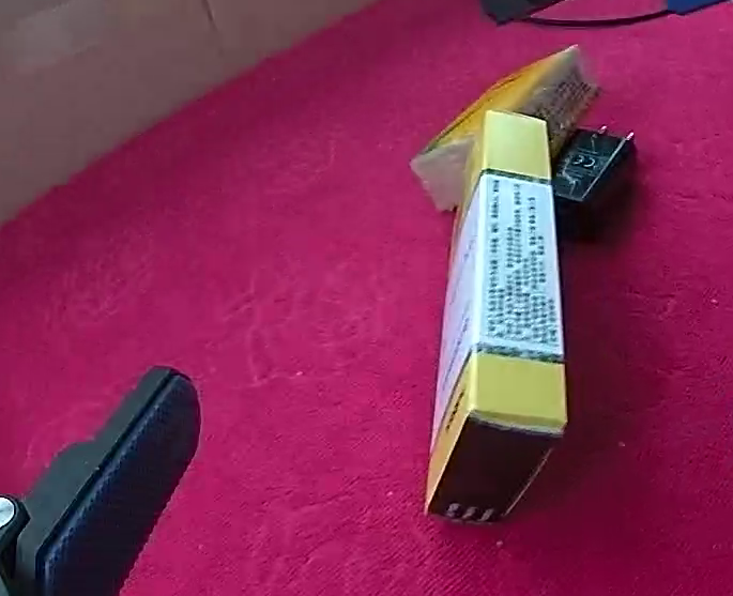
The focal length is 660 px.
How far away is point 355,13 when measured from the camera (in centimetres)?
45.1

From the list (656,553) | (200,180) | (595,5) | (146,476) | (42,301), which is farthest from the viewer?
(595,5)

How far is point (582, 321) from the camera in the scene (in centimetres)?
20.9

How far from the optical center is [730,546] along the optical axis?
14.3cm

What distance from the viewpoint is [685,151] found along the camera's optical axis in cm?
25.4

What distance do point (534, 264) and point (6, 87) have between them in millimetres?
327

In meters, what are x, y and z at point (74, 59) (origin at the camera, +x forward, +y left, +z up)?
(0.350, 0.180, 0.134)

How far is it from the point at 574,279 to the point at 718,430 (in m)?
0.077

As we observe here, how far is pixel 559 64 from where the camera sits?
0.242m

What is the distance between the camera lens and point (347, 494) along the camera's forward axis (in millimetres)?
189

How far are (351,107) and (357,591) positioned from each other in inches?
10.11

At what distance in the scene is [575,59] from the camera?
0.805 ft

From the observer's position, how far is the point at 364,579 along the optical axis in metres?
0.168

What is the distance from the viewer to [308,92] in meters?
0.374

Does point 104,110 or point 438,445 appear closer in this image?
point 438,445

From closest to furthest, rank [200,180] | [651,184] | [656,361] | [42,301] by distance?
[656,361] → [651,184] → [42,301] → [200,180]

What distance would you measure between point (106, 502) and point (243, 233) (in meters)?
0.214

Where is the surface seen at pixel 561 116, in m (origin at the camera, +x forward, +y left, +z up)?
(0.236, -0.073, 0.069)

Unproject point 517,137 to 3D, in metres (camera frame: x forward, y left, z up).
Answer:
(0.194, -0.046, 0.049)

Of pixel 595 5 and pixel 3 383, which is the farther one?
pixel 595 5

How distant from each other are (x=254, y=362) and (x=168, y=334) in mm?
45

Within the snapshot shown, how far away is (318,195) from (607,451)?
176 millimetres

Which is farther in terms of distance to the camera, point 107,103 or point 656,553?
point 107,103
